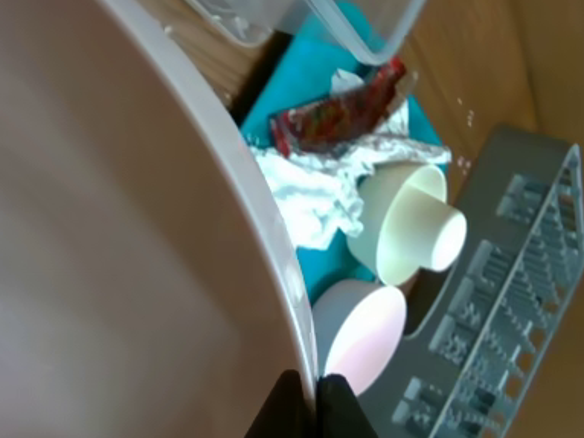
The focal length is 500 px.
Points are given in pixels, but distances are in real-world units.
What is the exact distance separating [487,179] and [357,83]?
335 mm

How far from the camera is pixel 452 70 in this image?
1.705ft

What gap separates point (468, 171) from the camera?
64.3 centimetres

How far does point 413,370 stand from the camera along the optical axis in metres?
0.600

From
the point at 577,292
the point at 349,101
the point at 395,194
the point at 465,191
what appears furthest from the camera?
the point at 577,292

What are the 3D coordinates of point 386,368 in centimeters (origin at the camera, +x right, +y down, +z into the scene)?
(11.9, 18.7, 61.4)

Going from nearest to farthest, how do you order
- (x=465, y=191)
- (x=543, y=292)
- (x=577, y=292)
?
(x=465, y=191) → (x=543, y=292) → (x=577, y=292)

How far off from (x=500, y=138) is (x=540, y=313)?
447 mm

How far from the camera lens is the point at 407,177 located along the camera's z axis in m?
0.430

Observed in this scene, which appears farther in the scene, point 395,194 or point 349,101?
point 395,194

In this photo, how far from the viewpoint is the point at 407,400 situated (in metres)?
0.590

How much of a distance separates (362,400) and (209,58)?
18.49 inches

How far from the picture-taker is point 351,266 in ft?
1.625

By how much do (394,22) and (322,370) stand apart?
0.296 metres

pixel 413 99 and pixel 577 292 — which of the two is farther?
pixel 577 292

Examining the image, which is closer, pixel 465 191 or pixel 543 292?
pixel 465 191

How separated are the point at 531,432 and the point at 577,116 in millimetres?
736

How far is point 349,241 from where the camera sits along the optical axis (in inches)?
18.11

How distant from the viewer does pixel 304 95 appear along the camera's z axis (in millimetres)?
364

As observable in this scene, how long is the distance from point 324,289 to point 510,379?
622 millimetres

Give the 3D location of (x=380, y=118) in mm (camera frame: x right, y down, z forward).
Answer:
(63, -72, 351)

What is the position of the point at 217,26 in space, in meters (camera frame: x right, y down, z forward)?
(-0.043, -0.112, 0.290)

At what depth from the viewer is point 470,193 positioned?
25.51 inches
